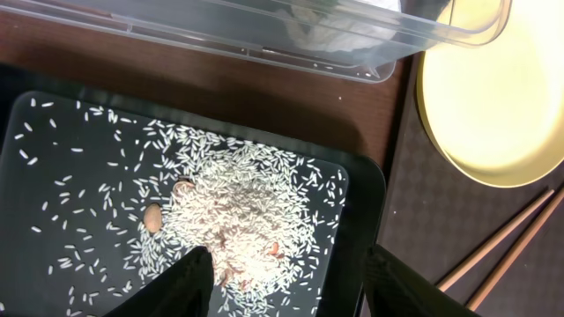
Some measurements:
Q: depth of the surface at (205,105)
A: 213 mm
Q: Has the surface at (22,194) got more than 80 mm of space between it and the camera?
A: Yes
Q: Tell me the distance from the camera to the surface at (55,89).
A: 185 mm
